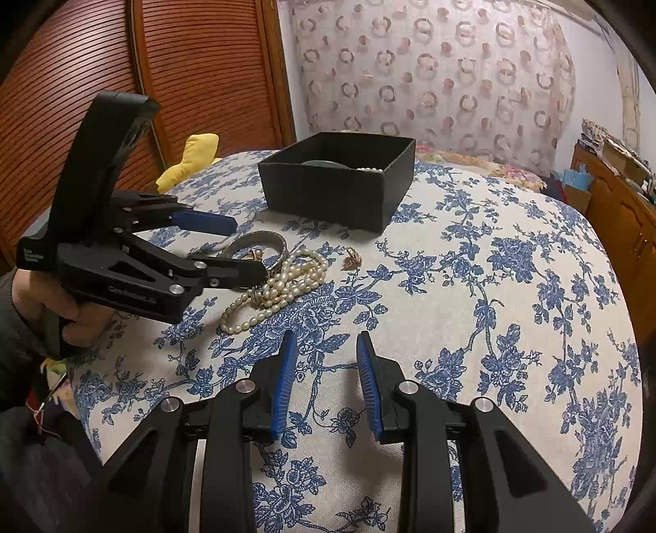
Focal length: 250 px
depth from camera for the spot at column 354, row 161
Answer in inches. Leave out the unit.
11.8
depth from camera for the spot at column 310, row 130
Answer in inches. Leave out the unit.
83.6
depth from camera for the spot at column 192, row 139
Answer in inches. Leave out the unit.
22.1
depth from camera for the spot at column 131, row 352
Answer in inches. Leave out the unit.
5.8
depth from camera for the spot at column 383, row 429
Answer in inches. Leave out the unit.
2.4
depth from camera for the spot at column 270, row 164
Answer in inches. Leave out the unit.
8.6
